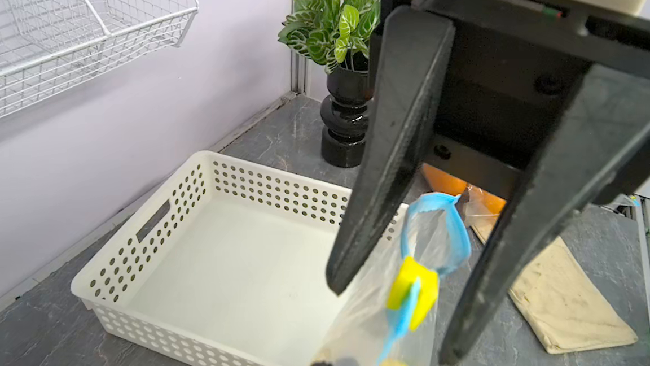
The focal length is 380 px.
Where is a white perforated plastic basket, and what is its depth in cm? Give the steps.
Pixel: (205, 283)
Edges: (180, 359), (257, 165)
Span in the image = sqrt((257 - 180)^2 + (359 - 165)^2) = 209 px
True span: about 26.1 cm
Depth = focal length * true span / span in the image = 380 * 26.1 / 209 = 47.5 cm
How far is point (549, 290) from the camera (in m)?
0.527
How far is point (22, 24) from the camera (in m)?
0.406
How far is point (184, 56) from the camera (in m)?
0.634
